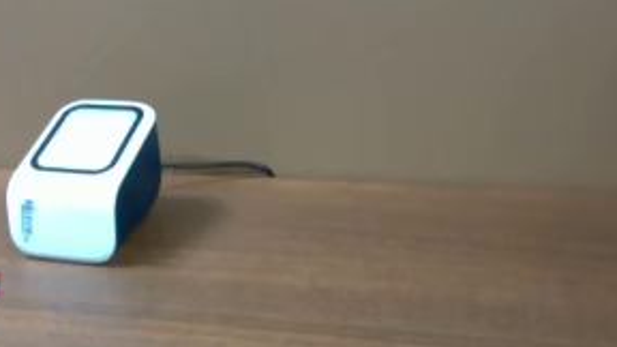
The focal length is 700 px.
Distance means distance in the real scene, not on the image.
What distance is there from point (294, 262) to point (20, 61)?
1.085 ft

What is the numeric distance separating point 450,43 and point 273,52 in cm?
14.7

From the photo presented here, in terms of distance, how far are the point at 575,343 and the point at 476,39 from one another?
0.861 ft

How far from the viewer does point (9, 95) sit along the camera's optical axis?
25.44 inches

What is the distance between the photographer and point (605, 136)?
1.936 feet

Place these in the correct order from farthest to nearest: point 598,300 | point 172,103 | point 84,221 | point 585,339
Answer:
1. point 172,103
2. point 84,221
3. point 598,300
4. point 585,339

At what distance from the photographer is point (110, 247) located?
0.493 metres

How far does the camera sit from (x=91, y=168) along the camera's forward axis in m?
0.501

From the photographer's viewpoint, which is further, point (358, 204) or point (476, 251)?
point (358, 204)

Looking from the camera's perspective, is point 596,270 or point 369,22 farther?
point 369,22

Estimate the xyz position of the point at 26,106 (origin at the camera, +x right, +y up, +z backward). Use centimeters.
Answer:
(-26.8, 6.4, -64.9)

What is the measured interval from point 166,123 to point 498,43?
296 millimetres

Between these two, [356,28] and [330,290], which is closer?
[330,290]

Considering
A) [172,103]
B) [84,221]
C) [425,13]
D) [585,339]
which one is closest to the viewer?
[585,339]

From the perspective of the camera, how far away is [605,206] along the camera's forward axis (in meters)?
0.572

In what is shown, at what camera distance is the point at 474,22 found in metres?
0.565

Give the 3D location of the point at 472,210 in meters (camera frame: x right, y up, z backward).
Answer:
(0.132, -0.031, -0.569)

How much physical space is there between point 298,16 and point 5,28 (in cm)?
26.8

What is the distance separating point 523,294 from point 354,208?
0.166 m

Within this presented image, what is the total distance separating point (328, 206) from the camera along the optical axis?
1.913 ft

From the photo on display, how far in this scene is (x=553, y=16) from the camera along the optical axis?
1.822 ft

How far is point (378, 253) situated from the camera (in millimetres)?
510

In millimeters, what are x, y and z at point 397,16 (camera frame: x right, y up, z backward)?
(71, 126, -570)
